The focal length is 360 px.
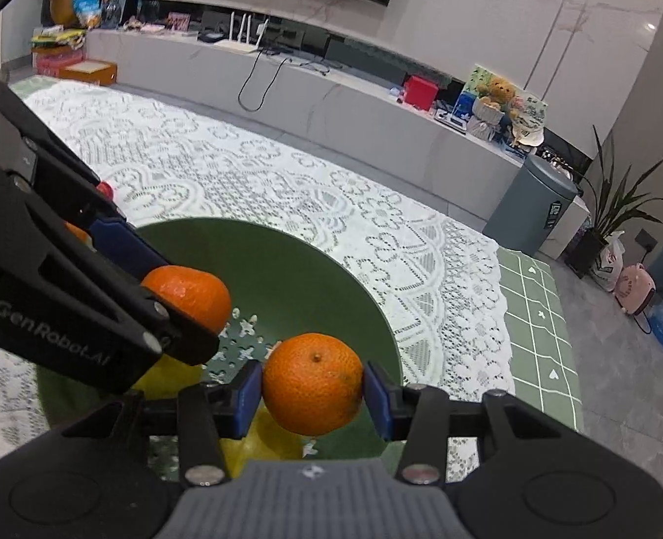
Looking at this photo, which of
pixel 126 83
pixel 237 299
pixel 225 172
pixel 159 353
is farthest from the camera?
pixel 126 83

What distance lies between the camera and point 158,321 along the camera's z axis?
4.23 inches

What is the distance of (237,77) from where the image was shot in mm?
1483

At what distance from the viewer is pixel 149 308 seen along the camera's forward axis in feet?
0.345

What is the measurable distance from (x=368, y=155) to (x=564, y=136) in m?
0.992

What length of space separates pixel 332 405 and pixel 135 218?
302 mm

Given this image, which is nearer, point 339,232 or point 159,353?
point 159,353

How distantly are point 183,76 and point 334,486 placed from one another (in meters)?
1.915

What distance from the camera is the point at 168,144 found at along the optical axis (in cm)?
46.1

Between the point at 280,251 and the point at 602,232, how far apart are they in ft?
6.043

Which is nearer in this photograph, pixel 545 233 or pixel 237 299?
pixel 237 299

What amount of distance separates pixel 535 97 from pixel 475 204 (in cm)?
61.5

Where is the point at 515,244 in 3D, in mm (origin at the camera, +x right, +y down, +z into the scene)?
(738, -103, 1348)

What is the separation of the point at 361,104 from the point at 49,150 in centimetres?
148.1

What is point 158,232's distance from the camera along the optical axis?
0.223m

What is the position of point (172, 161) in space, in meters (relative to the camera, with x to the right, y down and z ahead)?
(-0.203, -0.141, 0.429)

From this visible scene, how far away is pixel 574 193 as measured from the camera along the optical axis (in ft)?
3.785

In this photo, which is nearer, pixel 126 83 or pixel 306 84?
pixel 306 84

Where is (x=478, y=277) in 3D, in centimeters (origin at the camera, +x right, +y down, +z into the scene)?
(18.7, 0.9, 44.3)

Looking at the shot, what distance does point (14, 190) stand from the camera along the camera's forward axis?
70 mm

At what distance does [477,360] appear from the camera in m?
0.338

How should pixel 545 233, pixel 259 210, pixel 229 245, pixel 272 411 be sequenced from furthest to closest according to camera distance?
pixel 545 233 > pixel 259 210 > pixel 229 245 > pixel 272 411

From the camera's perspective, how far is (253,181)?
0.445 meters
